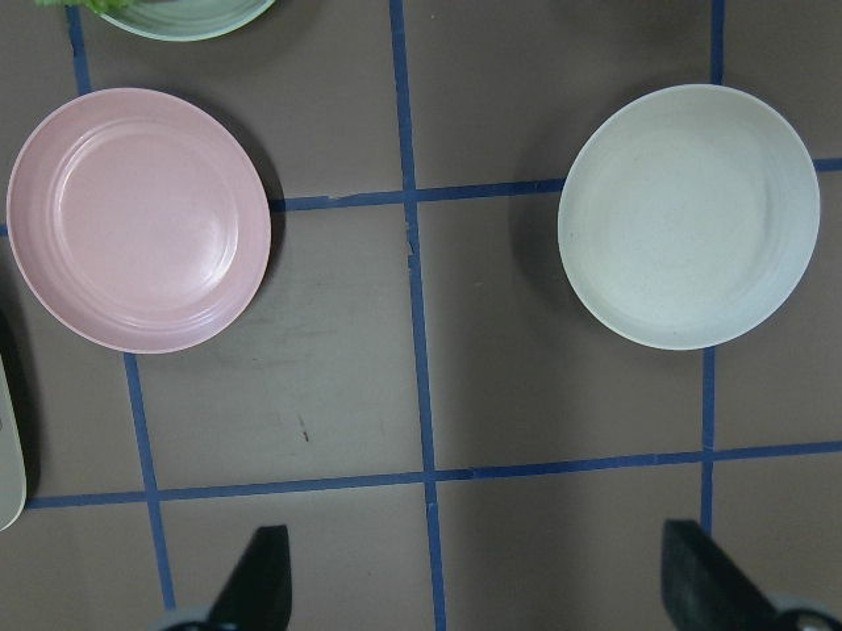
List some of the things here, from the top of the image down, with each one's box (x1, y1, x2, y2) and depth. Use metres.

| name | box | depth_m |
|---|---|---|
| white plate | [558, 85, 820, 350] | 0.485 |
| pink plate | [7, 88, 271, 354] | 0.485 |

